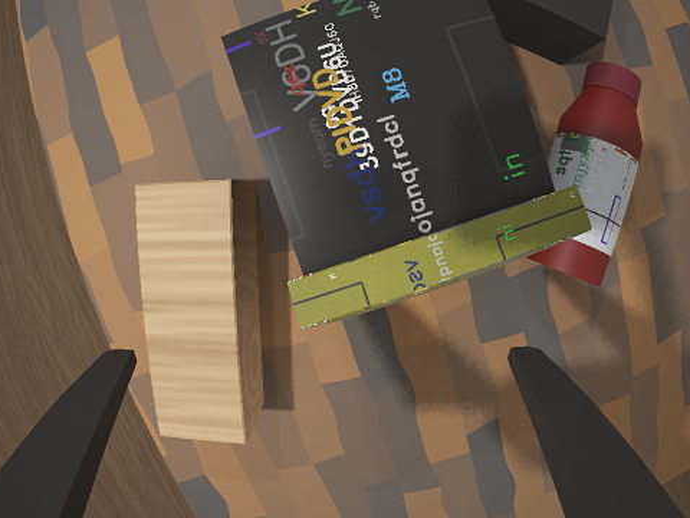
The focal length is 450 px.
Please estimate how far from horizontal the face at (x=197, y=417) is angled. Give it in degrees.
approximately 0 deg
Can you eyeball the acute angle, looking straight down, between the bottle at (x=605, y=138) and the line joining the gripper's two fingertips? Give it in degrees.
approximately 71 deg
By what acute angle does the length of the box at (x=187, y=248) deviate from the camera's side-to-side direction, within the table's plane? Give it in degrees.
approximately 90 deg
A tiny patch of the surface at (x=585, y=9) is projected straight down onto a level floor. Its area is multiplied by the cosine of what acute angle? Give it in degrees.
approximately 0 deg
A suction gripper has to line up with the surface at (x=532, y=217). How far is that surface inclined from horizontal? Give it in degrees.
approximately 16 deg
